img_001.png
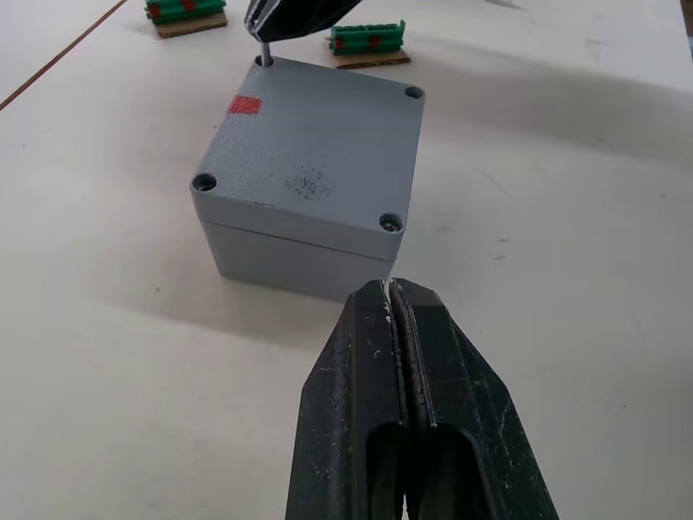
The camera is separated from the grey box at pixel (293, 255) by 15.5 cm.
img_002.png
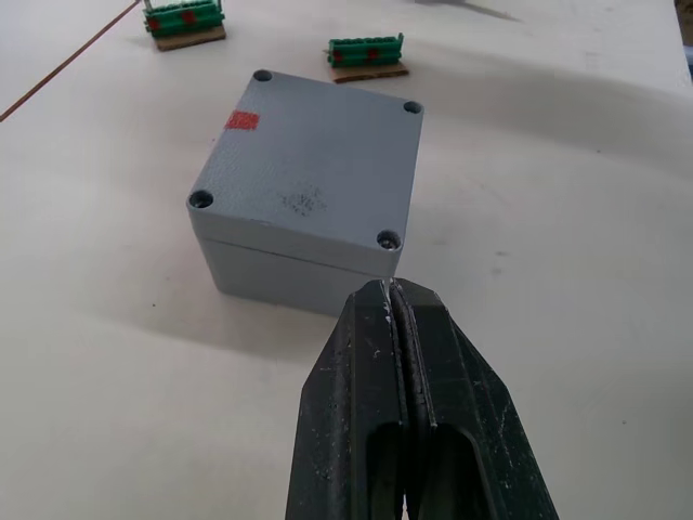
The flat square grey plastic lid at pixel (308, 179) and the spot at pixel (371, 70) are 15.9 cm apart.
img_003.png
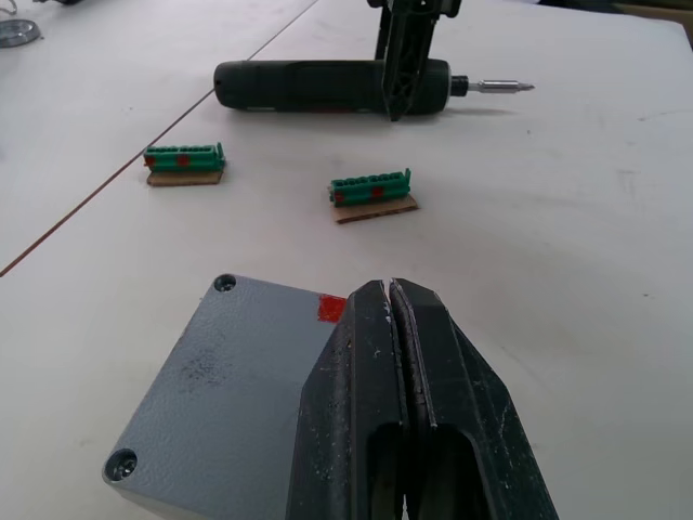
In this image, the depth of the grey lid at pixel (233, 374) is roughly 12.8 cm.
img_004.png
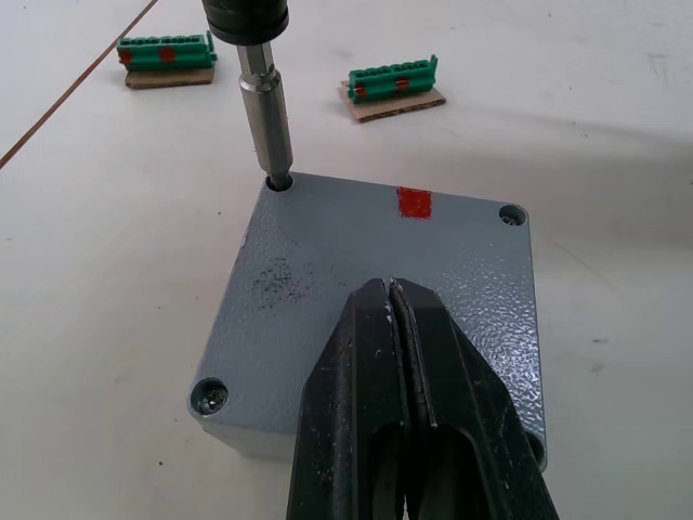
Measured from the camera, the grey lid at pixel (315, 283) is 10.8 cm away.
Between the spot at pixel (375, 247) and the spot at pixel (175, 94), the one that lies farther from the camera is the spot at pixel (175, 94).
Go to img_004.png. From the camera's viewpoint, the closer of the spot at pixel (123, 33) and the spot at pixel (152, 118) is the spot at pixel (152, 118).
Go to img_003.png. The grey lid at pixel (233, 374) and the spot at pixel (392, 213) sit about 15.7 cm from each other.
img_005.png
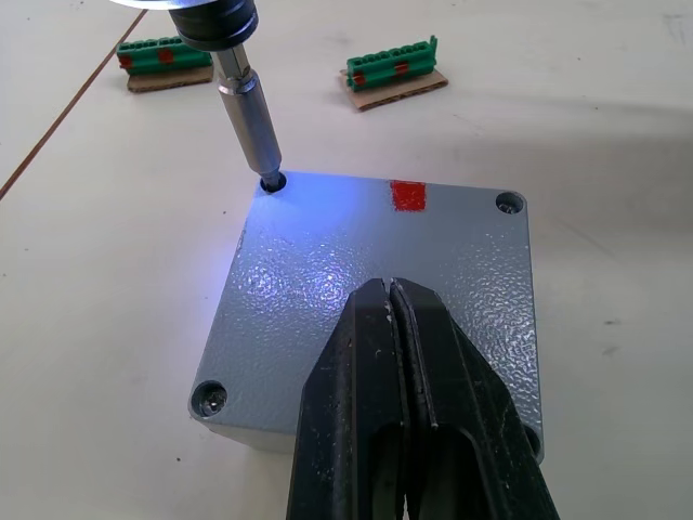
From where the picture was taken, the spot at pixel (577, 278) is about 17.0 cm away.
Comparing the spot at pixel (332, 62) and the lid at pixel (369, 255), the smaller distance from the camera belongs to the lid at pixel (369, 255).
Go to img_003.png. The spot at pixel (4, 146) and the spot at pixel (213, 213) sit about 17.8 cm from each other.
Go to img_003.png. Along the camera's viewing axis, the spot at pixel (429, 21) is 24.3 cm out.
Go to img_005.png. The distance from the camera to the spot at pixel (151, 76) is 22.6 cm.
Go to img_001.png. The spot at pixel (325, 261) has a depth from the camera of 15.5 cm.
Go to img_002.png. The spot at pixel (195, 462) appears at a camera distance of 14.8 cm.
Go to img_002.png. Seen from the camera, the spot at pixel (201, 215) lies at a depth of 13.6 cm.
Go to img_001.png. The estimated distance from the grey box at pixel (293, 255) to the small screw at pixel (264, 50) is 8.4 cm.
